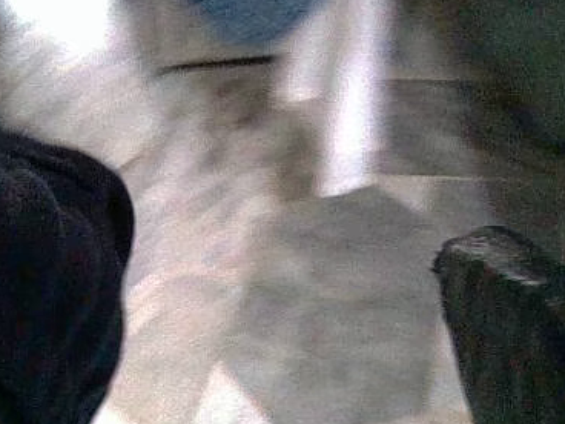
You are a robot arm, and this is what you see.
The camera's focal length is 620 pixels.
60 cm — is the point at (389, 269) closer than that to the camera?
no
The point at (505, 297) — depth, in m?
0.080 m
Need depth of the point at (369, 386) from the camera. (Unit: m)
0.842 m
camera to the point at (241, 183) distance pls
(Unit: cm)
107.1 cm
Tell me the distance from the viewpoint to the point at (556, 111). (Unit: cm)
94.3 cm
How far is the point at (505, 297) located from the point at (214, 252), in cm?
90.2 cm
